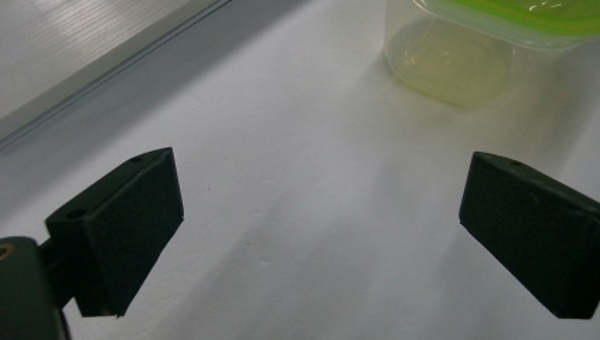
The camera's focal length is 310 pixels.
[request] Looking at this photo, is point (484, 108) or point (462, 34) farther from where the picture was taken?
[reply] point (462, 34)
[request] In this picture, how far from the camera is point (81, 267), in mm? Number only.
[reply] 62
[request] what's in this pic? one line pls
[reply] An open dark gripper over a white surface, with a see-through green-topped tub at the upper right and a pale panel-like object at the upper left.
[request] More than 100 millimetres between the camera and the spot at (488, 48)?
[reply] Yes.
[request] If I'm looking through this camera, how far away is point (177, 319), in mm? Number only.
[reply] 118
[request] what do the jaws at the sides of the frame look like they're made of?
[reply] They look like dark, matte plastic or coated metal, but the exact material isn't clear.
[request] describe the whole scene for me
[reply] Two dark gripper jaws are held open above a pale, mostly bare surface. A clear tub with a bright green rim or lid sits at the top right, partly cut off by the frame. A whitish, flat-sided object or panel runs across the top left corner, and soft shadows fall over the surface.
